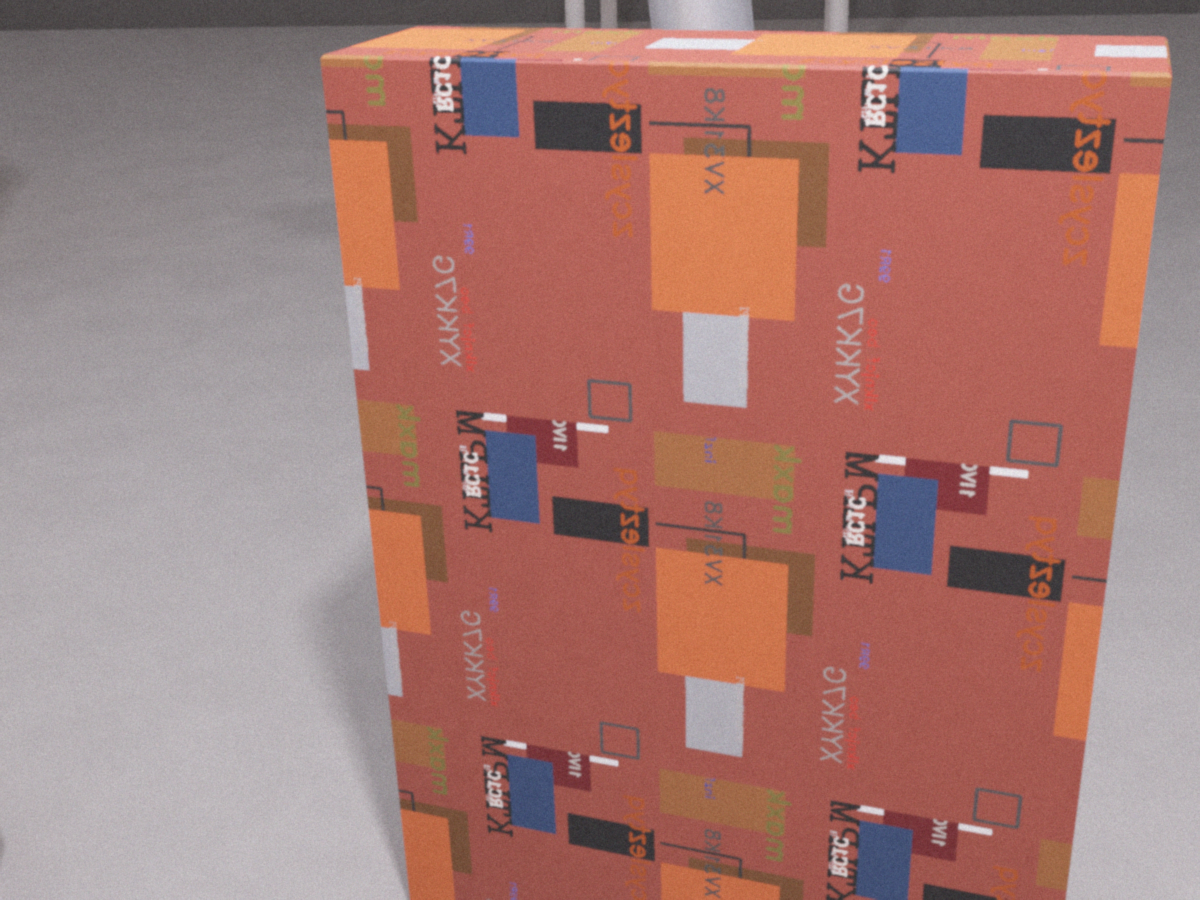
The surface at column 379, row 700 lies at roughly twenty-three inches from the camera.
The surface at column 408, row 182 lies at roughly fourteen inches from the camera.
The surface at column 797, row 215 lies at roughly thirteen inches from the camera.
